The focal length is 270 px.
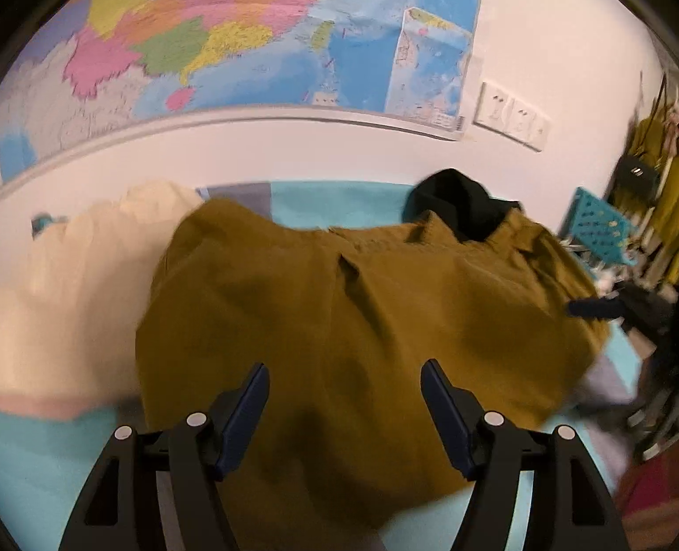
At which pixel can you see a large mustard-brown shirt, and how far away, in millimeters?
[365, 309], 181 millimeters

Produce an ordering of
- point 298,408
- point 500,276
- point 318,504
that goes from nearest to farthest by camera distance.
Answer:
point 318,504 < point 298,408 < point 500,276

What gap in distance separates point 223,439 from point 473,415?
0.078 metres

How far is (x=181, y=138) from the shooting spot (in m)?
0.270

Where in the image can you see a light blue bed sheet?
(47, 460)

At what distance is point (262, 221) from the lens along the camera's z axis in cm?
22.9

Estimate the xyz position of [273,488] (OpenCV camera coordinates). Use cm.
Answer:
(-3.1, 9.7, 9.5)

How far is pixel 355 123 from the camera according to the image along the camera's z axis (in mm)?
337

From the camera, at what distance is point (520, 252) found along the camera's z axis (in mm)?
306

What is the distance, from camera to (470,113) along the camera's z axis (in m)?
0.362

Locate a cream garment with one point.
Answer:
(73, 284)

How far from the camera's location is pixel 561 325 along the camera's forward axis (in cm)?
20.7

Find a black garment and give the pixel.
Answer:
(461, 199)

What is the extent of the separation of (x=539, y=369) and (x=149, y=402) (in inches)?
11.15

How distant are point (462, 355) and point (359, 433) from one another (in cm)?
10.4

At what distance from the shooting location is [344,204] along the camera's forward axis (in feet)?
1.293

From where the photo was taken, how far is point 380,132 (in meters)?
0.357

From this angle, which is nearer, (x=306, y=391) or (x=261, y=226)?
(x=306, y=391)

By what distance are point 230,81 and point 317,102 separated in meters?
0.116

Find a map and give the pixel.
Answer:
(255, 50)

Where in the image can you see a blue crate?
[599,227]

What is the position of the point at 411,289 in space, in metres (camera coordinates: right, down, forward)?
(0.057, 0.011, 0.209)

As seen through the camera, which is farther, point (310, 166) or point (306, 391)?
point (310, 166)
